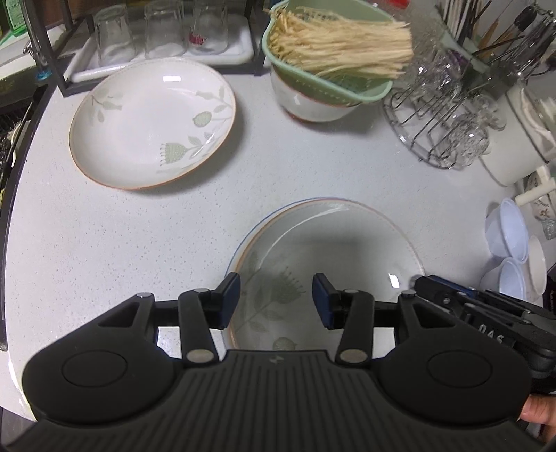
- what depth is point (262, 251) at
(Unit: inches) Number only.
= 8.0
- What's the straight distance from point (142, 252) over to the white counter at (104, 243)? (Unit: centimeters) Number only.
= 4.2
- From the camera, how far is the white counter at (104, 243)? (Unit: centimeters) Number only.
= 20.5
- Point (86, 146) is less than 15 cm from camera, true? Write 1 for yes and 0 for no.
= 0
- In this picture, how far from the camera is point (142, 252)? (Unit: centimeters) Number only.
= 21.2
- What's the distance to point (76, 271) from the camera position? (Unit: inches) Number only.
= 7.4
